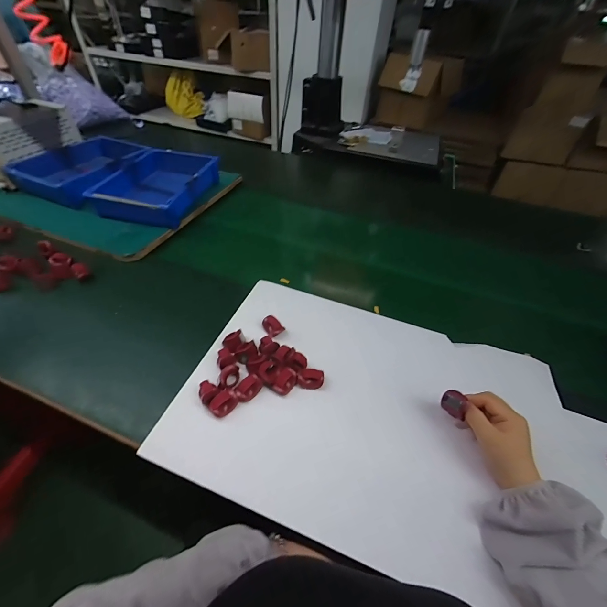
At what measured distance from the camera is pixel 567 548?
0.28 meters

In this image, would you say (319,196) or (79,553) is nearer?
(79,553)

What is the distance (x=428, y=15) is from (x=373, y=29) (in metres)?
1.45

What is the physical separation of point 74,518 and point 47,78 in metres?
1.57

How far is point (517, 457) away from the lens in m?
0.34

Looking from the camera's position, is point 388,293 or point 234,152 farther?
point 234,152

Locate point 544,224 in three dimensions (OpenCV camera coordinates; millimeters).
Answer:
(707, -232, 851)

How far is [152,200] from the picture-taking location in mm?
790

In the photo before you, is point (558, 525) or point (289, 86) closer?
point (558, 525)

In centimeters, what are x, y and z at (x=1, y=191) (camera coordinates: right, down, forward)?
(-79.6, -29.5, 76.3)

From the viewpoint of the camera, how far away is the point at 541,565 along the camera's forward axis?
0.952 feet

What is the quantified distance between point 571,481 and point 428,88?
249.8cm

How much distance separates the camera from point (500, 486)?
365mm

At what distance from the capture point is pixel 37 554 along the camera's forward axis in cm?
84.1

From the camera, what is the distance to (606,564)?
0.28m

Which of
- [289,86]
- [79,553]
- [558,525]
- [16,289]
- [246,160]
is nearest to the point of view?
[558,525]

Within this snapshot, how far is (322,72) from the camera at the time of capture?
1126 millimetres

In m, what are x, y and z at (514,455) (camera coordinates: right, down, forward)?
(0.250, 0.180, 0.344)

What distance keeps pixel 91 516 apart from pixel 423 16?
2.01m

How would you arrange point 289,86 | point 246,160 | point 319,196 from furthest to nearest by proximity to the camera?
point 246,160, point 319,196, point 289,86

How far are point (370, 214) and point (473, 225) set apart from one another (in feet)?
1.51

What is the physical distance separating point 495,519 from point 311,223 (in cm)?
149.6

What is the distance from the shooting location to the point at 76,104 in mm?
1127
